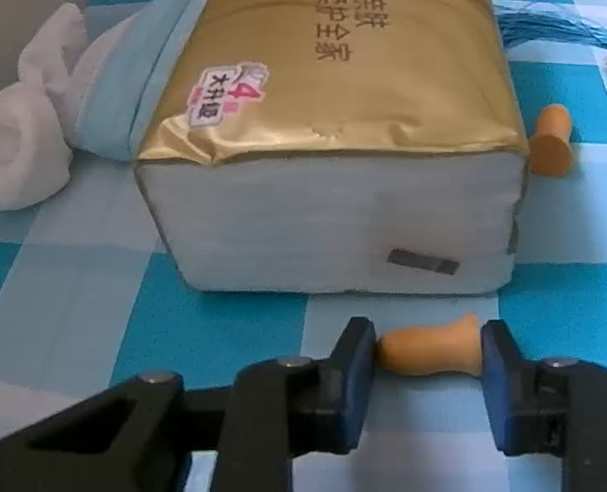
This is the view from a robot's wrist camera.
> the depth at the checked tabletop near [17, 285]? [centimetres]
I'd say 20.9 centimetres.
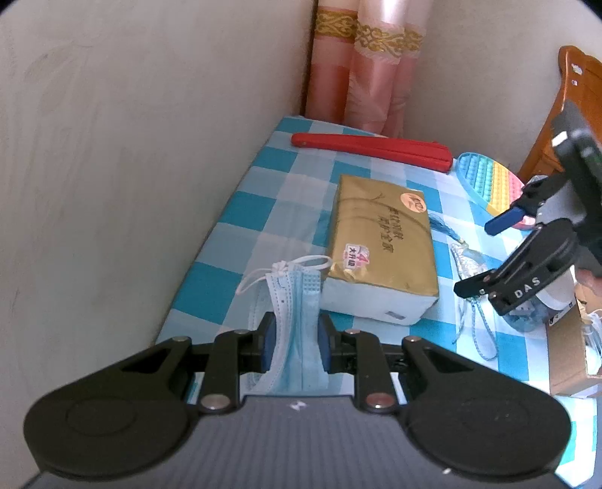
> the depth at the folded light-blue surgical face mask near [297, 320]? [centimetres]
I'd say 14.8 centimetres.
